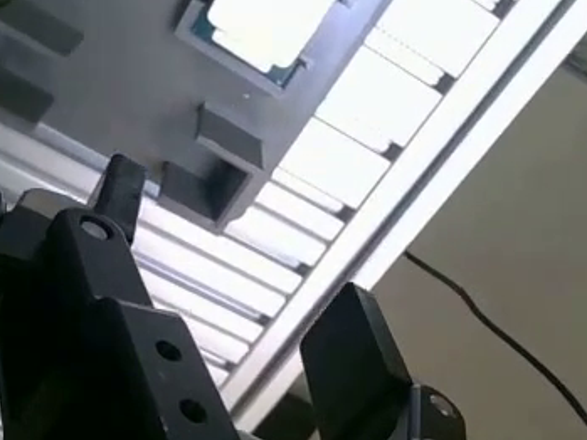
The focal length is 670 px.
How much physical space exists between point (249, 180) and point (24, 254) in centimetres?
19.4

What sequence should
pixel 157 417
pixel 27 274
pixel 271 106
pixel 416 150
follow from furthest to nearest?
pixel 416 150 > pixel 271 106 > pixel 27 274 > pixel 157 417

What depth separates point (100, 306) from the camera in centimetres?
8.6

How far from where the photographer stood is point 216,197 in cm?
31.4

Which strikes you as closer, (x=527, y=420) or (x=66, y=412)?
(x=66, y=412)

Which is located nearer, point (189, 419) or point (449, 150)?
point (189, 419)

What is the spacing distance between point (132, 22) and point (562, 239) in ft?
3.952

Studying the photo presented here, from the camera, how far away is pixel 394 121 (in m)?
0.331

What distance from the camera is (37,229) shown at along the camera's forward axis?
10.7 cm

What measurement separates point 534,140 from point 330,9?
3.363 ft

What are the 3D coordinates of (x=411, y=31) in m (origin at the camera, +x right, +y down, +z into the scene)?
(0.052, -0.084, 0.312)

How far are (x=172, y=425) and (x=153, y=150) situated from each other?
26.0 cm

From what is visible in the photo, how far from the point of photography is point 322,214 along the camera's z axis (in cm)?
35.2

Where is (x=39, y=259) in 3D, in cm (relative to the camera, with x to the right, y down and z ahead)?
(-4.0, 0.6, 10.1)

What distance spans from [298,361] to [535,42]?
209 mm

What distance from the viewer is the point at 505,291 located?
4.546 feet

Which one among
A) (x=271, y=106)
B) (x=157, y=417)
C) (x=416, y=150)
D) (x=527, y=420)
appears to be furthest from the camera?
(x=527, y=420)

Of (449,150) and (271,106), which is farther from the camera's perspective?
(449,150)

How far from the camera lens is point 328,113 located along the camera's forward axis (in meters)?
0.326

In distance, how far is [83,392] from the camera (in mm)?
82

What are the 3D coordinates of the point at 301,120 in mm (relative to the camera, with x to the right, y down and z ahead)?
(3, -47, 319)

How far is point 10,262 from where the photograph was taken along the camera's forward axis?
3.80 inches

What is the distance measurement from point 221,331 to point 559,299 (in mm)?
1180
